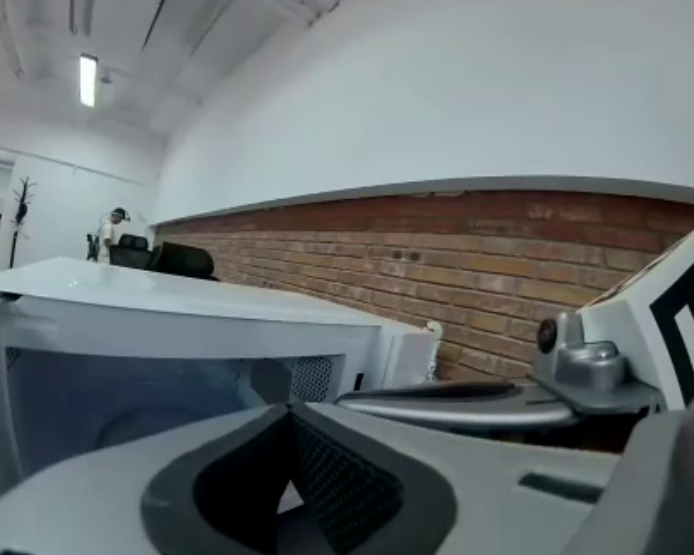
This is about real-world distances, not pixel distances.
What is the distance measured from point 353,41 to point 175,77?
263.7cm

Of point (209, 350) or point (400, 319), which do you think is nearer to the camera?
point (209, 350)

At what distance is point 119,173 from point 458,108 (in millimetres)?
4803

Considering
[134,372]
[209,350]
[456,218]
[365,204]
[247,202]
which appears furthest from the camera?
[247,202]

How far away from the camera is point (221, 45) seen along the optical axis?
185.1 centimetres

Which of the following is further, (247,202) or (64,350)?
(247,202)

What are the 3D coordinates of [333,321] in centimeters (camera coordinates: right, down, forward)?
(-1.3, 4.2, 25.0)

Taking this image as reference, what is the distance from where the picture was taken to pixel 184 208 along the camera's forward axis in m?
2.297

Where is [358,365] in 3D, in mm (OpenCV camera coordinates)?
(16, 99, 289)

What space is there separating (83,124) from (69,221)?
5.448 ft

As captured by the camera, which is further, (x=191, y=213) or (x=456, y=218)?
(x=191, y=213)

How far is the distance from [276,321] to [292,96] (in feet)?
5.468

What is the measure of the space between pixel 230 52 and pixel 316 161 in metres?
2.154

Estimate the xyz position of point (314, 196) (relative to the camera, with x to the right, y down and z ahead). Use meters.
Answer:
(-0.144, -0.384, 1.185)

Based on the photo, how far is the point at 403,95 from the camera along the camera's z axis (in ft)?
3.024

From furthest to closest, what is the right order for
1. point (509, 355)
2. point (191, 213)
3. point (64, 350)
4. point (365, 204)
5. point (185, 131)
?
1. point (185, 131)
2. point (191, 213)
3. point (365, 204)
4. point (509, 355)
5. point (64, 350)

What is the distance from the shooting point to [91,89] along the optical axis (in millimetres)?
1772

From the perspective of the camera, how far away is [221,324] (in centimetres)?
16.5

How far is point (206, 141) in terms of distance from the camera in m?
2.216

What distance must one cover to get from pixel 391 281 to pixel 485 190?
0.461m

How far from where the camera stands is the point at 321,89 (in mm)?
1221

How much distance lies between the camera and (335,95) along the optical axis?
1.153 meters

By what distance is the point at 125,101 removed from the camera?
8.218 feet
